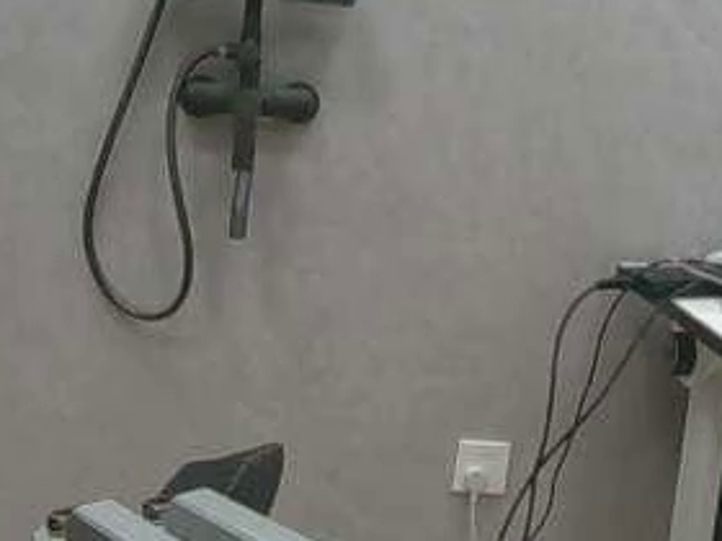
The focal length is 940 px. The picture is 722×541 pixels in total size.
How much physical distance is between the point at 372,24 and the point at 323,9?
2.72 inches

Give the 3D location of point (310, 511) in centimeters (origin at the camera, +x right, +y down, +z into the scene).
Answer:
(-6.9, 35.1, 141.3)

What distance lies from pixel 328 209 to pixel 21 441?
0.533 meters

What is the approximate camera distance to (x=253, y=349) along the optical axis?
1355 millimetres

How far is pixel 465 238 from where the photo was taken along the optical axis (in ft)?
4.392

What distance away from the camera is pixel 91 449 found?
1.371 meters

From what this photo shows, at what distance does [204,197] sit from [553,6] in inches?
21.63

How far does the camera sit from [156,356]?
4.420 ft

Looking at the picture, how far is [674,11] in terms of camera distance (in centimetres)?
128.2

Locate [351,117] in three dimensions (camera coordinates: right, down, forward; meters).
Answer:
(-0.010, -0.214, 1.290)

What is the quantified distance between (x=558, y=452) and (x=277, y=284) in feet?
1.617

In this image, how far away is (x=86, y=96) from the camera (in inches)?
49.49

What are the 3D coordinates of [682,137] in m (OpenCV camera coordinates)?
(0.470, -0.195, 1.324)

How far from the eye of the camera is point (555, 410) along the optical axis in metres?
1.403

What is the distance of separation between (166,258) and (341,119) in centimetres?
30.7

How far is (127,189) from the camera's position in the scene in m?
1.290

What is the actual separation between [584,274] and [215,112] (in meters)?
0.574

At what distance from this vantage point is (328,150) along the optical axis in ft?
4.261
